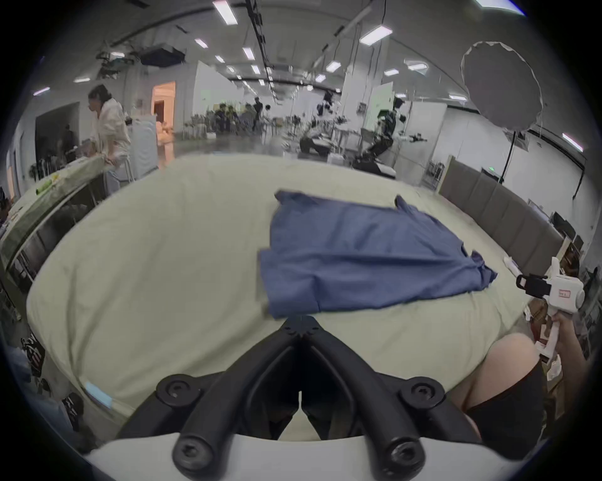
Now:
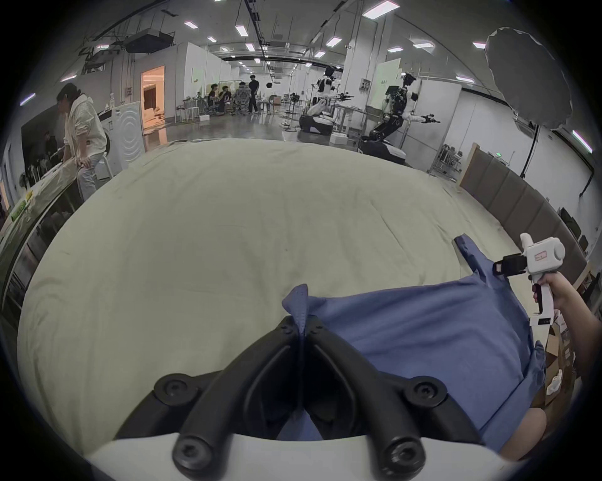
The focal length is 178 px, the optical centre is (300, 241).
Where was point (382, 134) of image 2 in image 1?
[374, 154]
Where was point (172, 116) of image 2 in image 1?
[180, 131]
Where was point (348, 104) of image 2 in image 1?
[344, 127]
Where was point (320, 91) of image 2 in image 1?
[319, 115]
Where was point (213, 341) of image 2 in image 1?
[252, 234]
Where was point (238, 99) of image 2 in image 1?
[243, 119]
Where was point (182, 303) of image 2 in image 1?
[235, 222]
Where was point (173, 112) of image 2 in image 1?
[181, 128]
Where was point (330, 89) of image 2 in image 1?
[328, 112]
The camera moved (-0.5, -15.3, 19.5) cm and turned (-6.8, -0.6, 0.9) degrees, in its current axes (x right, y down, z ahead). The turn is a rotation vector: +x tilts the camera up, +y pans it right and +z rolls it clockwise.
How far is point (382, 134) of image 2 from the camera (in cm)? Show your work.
Same point in image 1: (374, 154)
Lens distortion: too large to triangulate
Depth by eye ~ 206.3 cm
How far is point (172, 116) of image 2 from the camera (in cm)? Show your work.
Same point in image 1: (180, 131)
Lens distortion: too large to triangulate
Depth by eye ~ 404.5 cm
